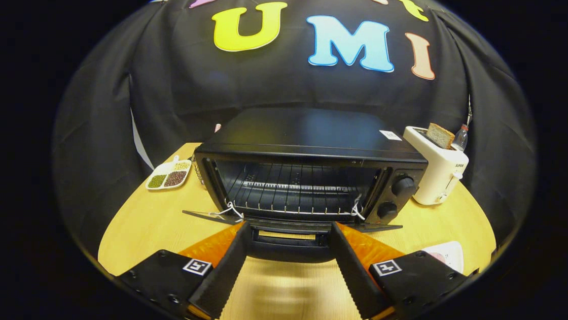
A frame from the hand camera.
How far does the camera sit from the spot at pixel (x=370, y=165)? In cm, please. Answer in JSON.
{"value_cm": 17.2}
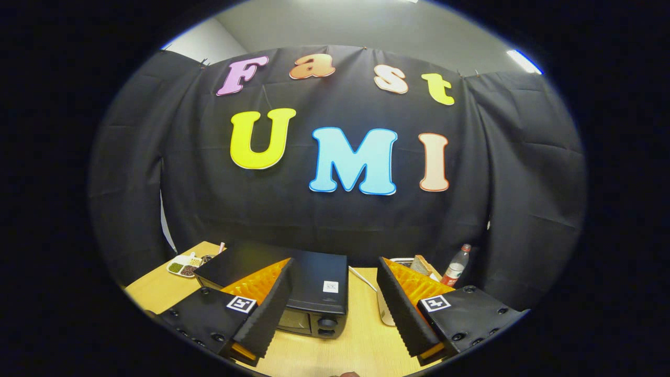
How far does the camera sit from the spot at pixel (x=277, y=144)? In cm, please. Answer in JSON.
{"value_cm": 61.2}
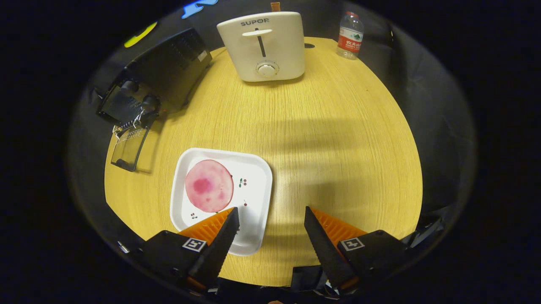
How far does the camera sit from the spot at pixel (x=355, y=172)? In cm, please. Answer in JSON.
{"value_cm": 14.8}
